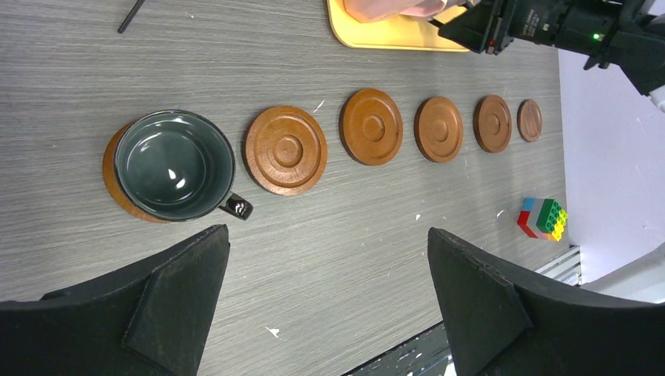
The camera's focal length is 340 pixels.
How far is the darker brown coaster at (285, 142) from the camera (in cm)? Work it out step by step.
True span: about 10.7 cm
Edge pixels: (285, 106), (285, 194)
Span in pixels = 194 - 106 = 88 px
Distance = focal length * true span / span in pixels = 340 * 10.7 / 88 = 41.3 cm
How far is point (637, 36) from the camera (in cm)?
34.6
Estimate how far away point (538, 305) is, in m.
0.069
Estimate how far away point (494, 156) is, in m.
0.659
